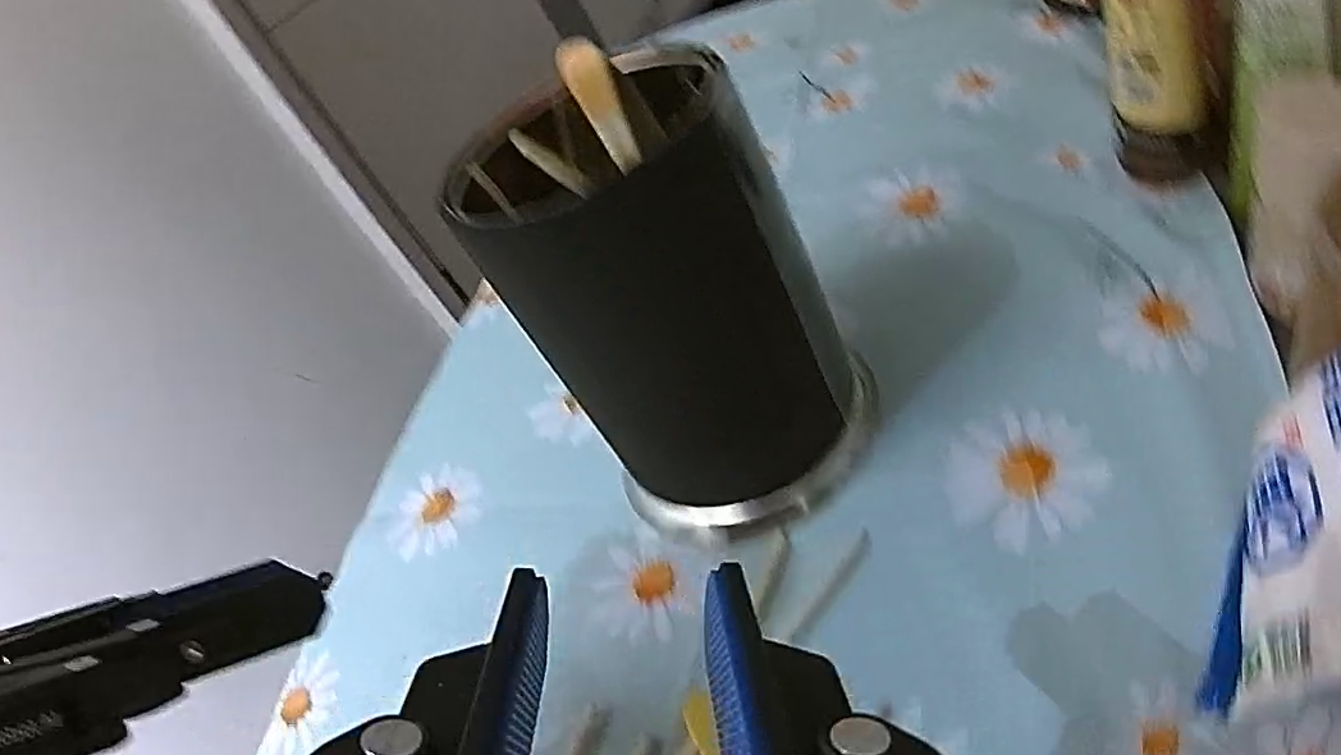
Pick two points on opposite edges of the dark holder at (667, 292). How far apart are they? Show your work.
True size ≈ 9.5 cm
Opposite edges: (558, 373), (796, 234)
Apparent size = √((796 − 558)² + (373 − 234)²) = 276 px
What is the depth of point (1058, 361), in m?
0.289
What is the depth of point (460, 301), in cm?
194.6
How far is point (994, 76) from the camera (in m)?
0.444
